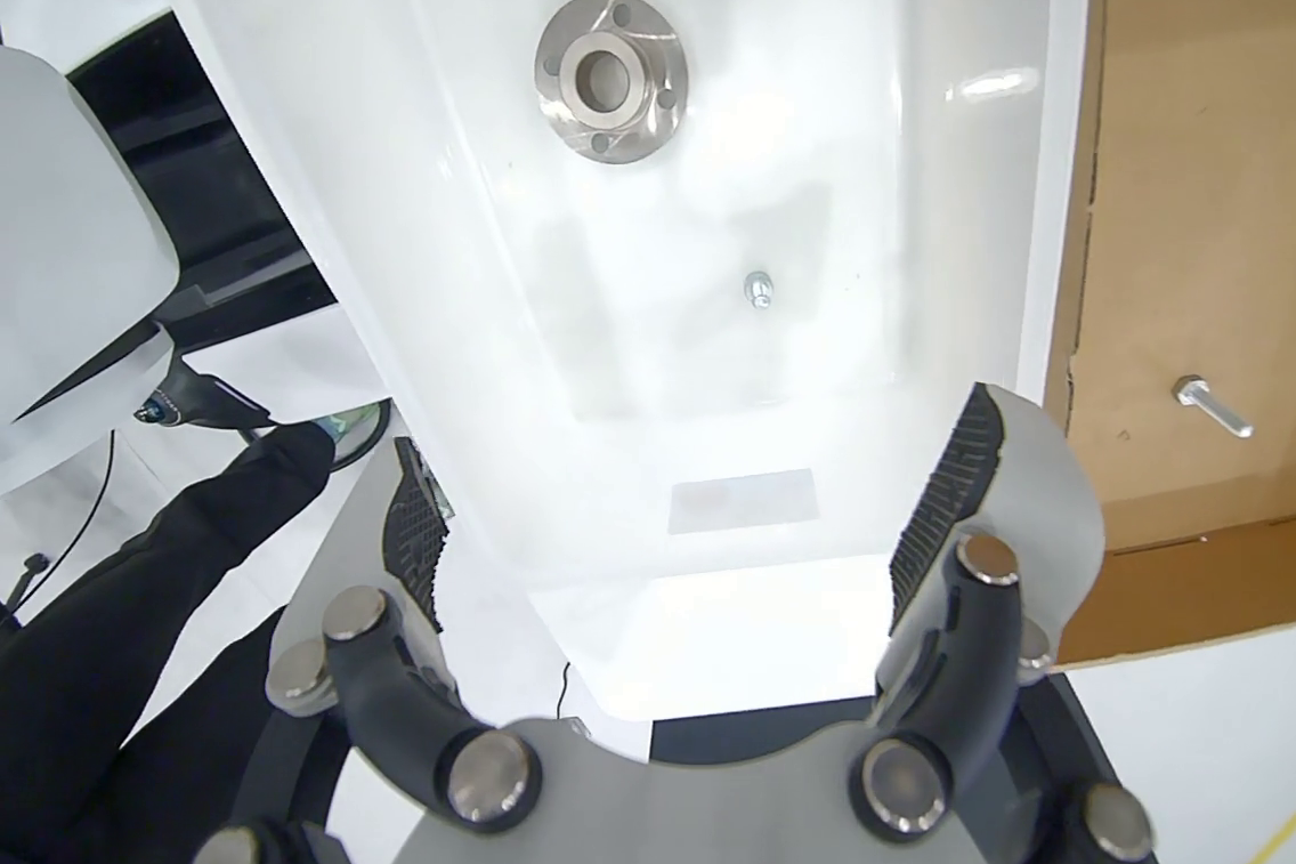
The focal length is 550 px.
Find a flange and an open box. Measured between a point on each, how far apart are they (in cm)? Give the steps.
Flange: pixel (637, 116), depth: about 19.3 cm
Open box: pixel (1197, 168), depth: about 20.9 cm
Gap across the image: about 22.4 cm
Depth gap = 20.9 - 19.3 = 1.6 cm
Distance = sqrt(gap across the image^2 + depth gap^2) = sqrt(22.4^2 + 1.6^2) = 22.5 cm
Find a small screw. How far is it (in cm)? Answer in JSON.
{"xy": [761, 287], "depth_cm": 23.9}
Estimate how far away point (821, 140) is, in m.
0.21
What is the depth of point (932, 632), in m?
0.08
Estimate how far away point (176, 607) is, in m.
0.71
